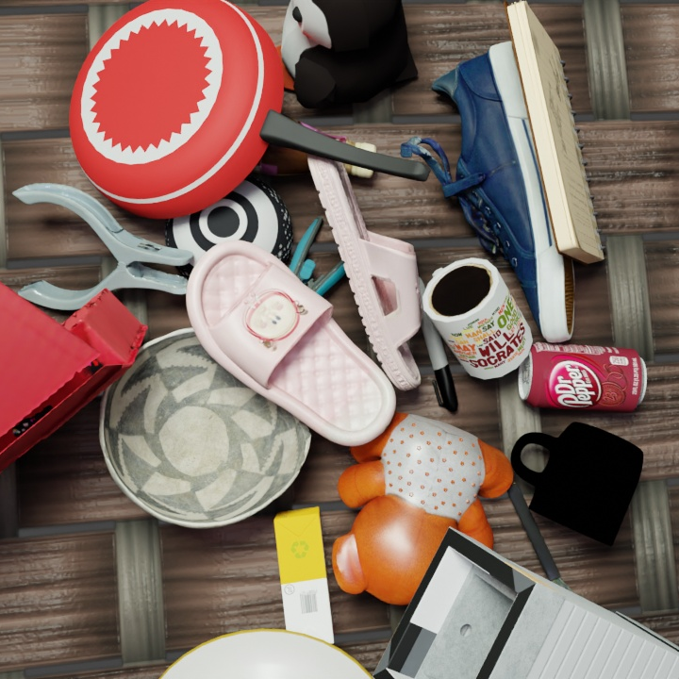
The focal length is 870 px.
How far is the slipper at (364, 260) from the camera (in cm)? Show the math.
Edges: (334, 161), (414, 388)
Physical size parallel to the image plane ≈ 22.2 cm
Size in pixels = √((414 - 334)² + (388 - 161)²) = 241 px
Depth = focal length × physical size / size in pixels = 870 × 22.2 / 241 = 80.1 cm
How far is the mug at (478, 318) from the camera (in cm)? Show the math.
Edges: (446, 265), (507, 374)
Physical size parallel to the image plane ≈ 11.8 cm
Size in pixels = √((507 - 446)² + (374 - 265)²) = 125 px
Depth = focal length × physical size / size in pixels = 870 × 11.8 / 125 = 82.1 cm
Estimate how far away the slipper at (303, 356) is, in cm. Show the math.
Edges: (194, 265), (386, 428)
Physical size parallel to the image plane ≈ 22.2 cm
Size in pixels = √((386 - 194)² + (428 - 265)²) = 252 px
Depth = focal length × physical size / size in pixels = 870 × 22.2 / 252 = 76.6 cm
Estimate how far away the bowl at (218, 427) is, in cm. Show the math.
Edges: (122, 376), (271, 503)
Physical size parallel to the image plane ≈ 17.6 cm
Size in pixels = √((271 - 122)² + (503 - 376)²) = 196 px
Depth = focal length × physical size / size in pixels = 870 × 17.6 / 196 = 78.1 cm
